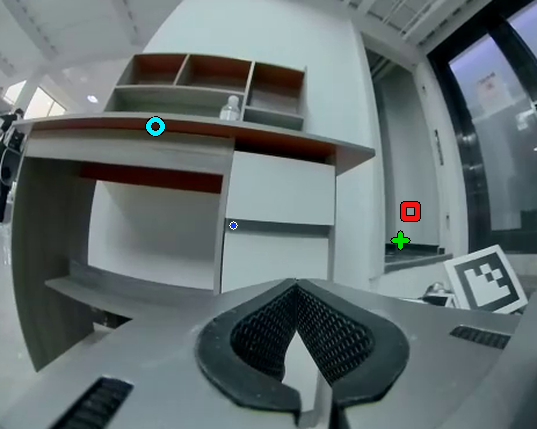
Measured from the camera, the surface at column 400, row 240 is 170.5 cm away.
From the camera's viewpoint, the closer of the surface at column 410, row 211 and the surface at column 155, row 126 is the surface at column 155, row 126.
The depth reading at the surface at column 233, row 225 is 31.6 cm.
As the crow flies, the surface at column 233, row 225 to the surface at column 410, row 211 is 206.2 cm.
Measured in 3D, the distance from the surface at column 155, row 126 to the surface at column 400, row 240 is 229.8 cm.
